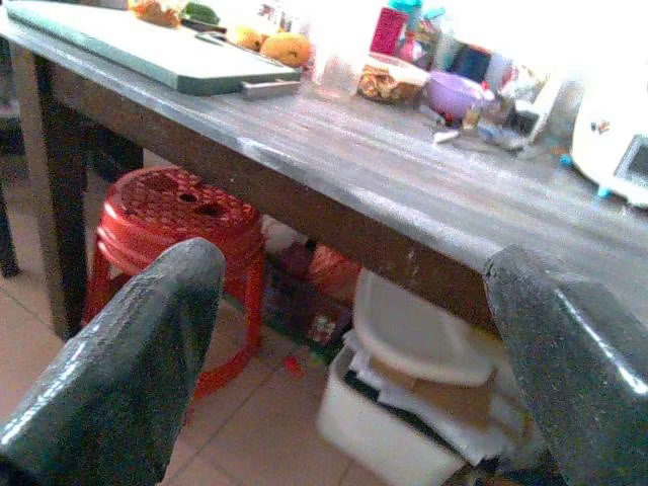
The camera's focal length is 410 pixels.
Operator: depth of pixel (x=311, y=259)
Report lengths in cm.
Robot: 108.6 cm
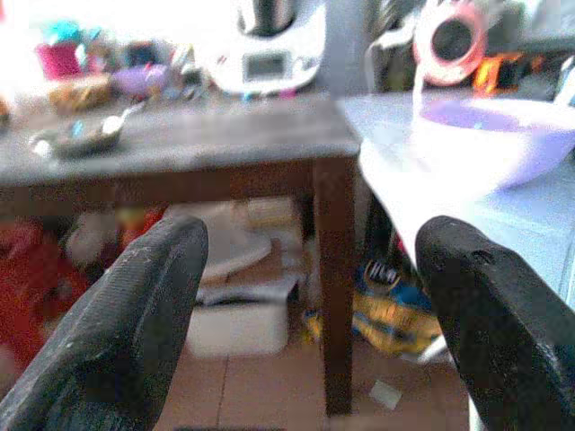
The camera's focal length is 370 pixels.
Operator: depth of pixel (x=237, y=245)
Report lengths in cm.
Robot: 104.6 cm
